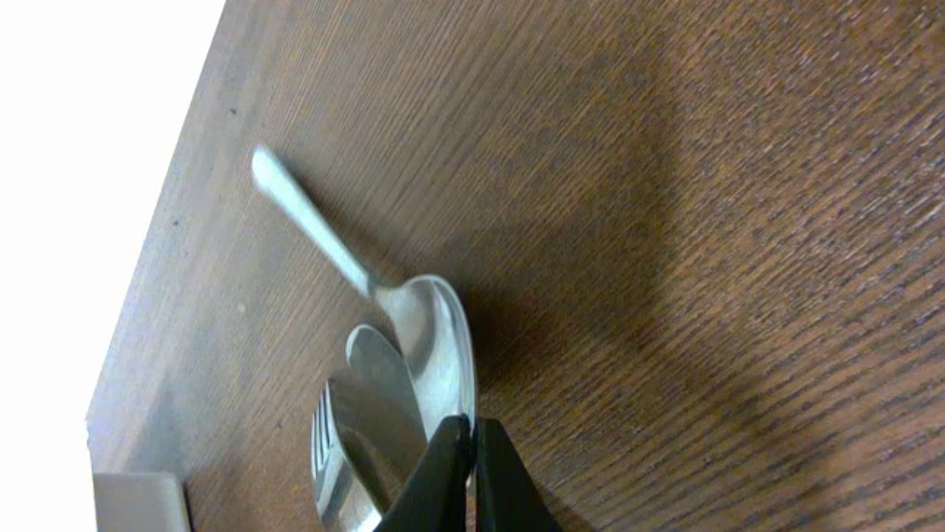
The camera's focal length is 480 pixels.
For the fingertips to be even with the metal utensil handle at (276, 183), the arm must advance 5.7 inches.
Lining up the fingers on the metal utensil handle at (276, 183) means moving them 3.5 inches to the left and 0.5 inches up.
